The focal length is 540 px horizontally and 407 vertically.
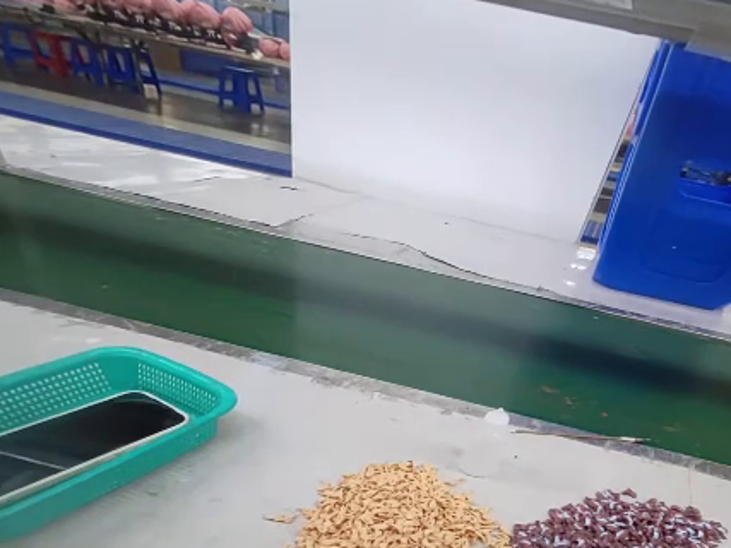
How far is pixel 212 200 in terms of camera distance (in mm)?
1184

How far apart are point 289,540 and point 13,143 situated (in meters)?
1.325

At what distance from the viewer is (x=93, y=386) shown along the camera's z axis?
0.518 metres

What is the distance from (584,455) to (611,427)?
8.3cm

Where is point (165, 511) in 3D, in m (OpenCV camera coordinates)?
(-0.147, 0.228, 0.393)

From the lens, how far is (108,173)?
1.261 metres

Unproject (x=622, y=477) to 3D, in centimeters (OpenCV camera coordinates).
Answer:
(23.6, 24.3, 42.9)

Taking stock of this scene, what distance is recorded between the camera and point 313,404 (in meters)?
0.526

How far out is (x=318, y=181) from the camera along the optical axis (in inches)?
55.44

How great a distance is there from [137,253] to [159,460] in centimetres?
53.0

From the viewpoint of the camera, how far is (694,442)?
49.4 centimetres

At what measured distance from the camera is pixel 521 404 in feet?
1.831

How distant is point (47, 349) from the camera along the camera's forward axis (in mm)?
612

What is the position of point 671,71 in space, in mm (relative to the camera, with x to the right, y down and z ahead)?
(416, -354, 784)

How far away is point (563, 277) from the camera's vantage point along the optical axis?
96.2 cm

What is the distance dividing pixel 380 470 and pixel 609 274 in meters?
0.710
